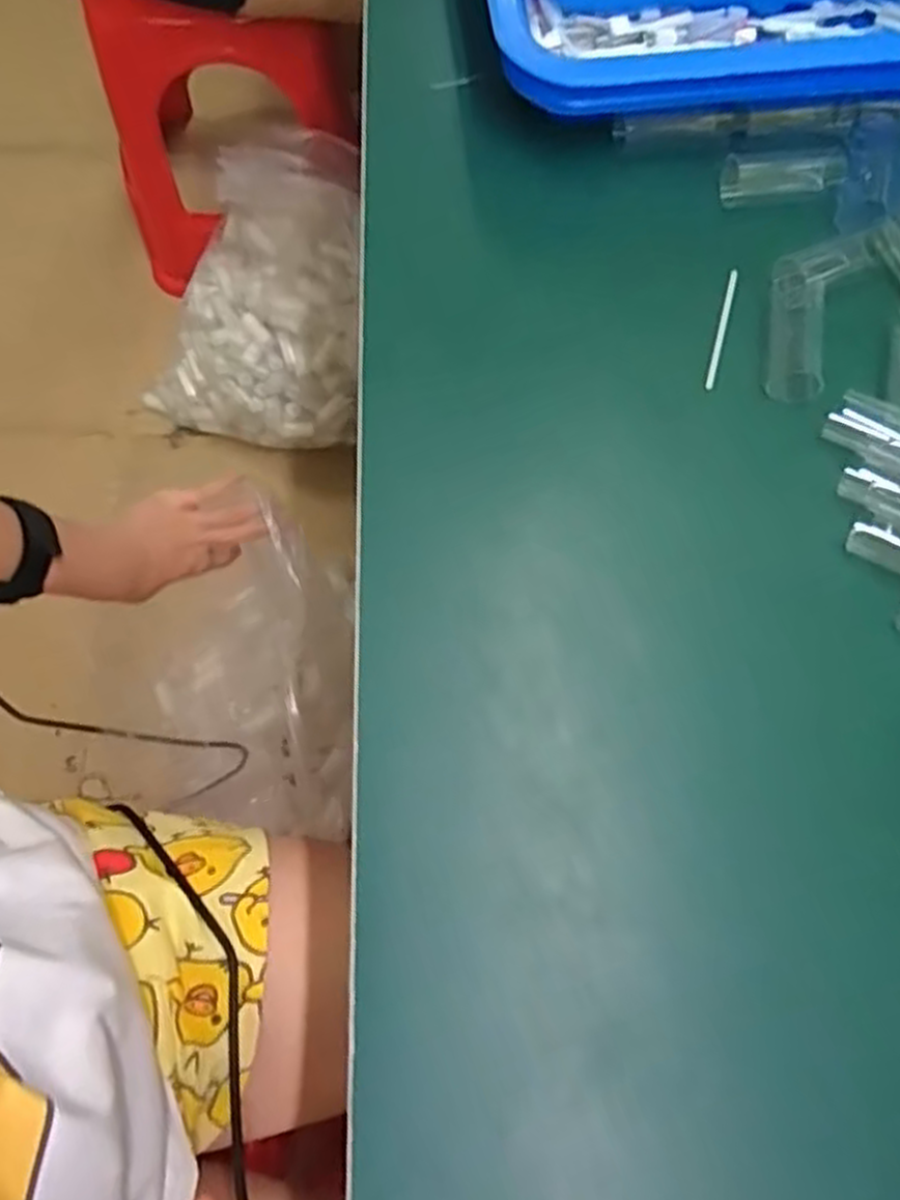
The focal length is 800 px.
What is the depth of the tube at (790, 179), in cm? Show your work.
Edge pixels: (719, 182), (845, 173)
Actual size: about 5.5 cm
Size in the image = sqrt((845 - 719)^2 + (182 - 173)^2) = 126 px
Depth = focal length * actual size / size in the image = 800 * 5.5 / 126 = 34.9 cm
